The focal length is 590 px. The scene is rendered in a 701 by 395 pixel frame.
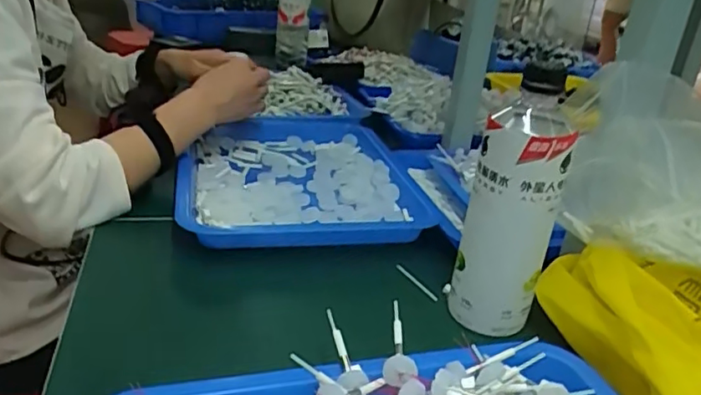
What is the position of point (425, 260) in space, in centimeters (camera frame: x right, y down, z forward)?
(7.5, 6.3, 59.6)

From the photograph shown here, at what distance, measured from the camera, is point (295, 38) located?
121.1 centimetres

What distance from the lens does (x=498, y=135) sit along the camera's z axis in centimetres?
43.6

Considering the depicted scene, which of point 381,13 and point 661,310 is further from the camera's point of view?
point 381,13

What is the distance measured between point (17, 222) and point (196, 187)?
0.17m

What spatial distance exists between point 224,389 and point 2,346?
19.55 inches

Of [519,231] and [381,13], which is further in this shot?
[381,13]

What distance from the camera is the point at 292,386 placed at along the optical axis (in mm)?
366

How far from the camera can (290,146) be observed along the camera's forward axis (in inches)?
32.95

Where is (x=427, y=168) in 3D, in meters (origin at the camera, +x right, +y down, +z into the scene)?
(0.100, -0.038, 0.777)

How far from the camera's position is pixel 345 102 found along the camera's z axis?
1.03 meters

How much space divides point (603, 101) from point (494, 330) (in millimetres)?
203

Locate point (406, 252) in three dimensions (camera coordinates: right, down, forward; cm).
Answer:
(5.7, 5.5, 60.0)

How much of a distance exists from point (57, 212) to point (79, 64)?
0.40 m

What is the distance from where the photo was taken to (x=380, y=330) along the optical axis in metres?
0.55

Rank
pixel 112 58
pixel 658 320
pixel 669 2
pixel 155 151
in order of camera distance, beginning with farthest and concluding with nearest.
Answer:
1. pixel 112 58
2. pixel 155 151
3. pixel 669 2
4. pixel 658 320

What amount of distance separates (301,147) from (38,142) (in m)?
0.38

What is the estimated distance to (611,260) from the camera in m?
0.45

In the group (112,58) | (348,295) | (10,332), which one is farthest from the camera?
(112,58)

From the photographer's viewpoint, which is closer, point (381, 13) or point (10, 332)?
point (10, 332)

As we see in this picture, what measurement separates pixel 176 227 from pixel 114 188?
0.270ft

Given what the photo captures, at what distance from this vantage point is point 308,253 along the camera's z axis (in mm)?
588

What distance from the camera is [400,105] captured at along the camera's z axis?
0.92 meters
